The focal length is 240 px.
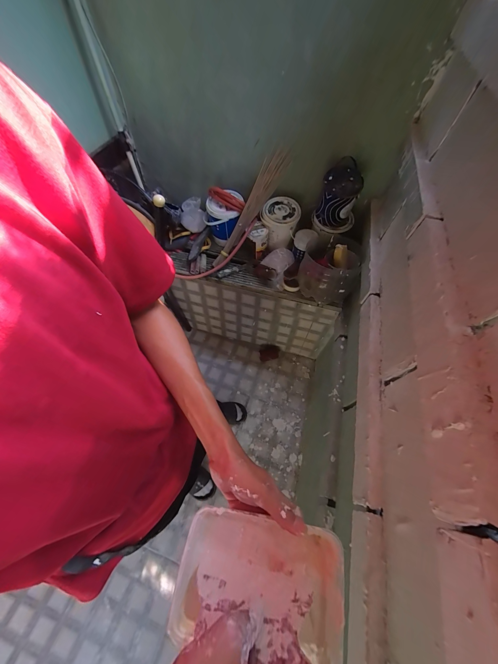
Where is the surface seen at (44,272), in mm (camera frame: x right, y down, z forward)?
(-141, -41, 169)

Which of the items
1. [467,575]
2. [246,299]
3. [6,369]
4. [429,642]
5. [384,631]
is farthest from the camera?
[246,299]

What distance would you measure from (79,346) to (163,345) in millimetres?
160

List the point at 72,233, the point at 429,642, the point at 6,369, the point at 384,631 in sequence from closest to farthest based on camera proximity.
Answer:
the point at 6,369
the point at 72,233
the point at 429,642
the point at 384,631

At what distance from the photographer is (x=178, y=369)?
1.146 ft

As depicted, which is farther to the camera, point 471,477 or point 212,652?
point 471,477

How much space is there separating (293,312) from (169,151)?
98.1cm

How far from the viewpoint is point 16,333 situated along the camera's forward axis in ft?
0.505

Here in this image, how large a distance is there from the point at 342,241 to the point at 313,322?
1.297 feet

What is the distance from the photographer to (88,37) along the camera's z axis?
0.807 metres

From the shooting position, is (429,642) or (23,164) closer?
(23,164)

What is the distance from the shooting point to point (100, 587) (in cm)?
34.5

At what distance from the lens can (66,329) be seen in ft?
0.608

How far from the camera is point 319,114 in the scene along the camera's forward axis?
0.839m

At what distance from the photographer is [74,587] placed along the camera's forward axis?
329 mm

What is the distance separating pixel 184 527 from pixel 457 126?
5.479 ft

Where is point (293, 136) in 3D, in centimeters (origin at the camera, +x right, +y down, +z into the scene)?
(17.7, -77.9, 97.6)

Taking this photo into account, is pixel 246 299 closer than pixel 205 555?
No

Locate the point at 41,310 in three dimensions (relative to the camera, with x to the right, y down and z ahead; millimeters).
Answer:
(-142, -14, 167)

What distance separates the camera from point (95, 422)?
23.4 centimetres

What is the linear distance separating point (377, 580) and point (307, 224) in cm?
130.5

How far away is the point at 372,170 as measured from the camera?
0.913 metres

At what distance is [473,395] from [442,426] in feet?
0.202
